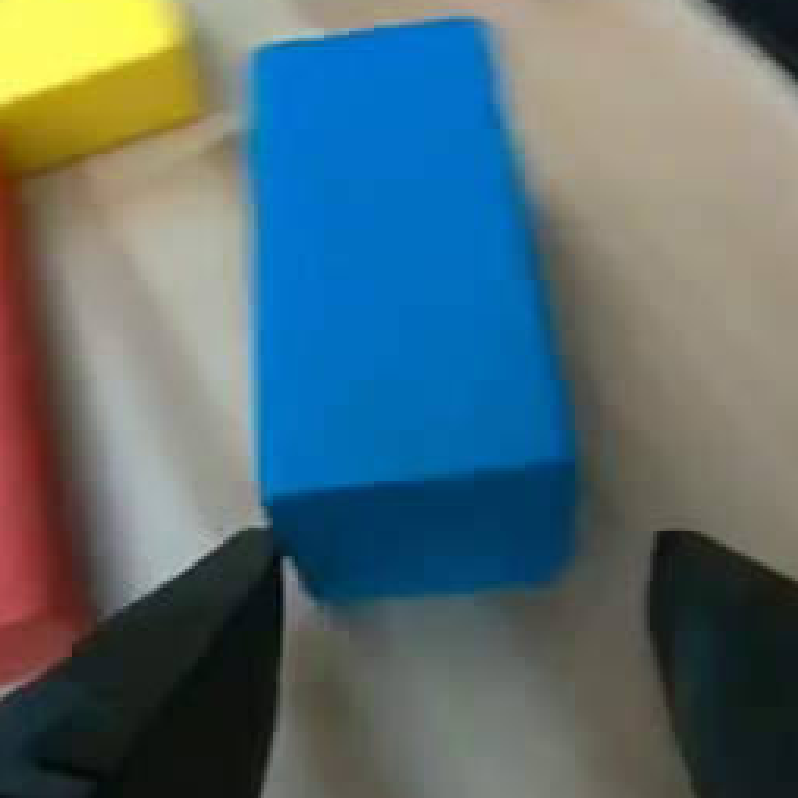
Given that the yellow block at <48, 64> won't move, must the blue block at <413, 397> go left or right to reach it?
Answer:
left
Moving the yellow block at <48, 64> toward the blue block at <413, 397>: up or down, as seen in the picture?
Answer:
down
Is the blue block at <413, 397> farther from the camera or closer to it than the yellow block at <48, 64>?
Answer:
closer
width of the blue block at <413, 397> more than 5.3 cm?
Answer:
no
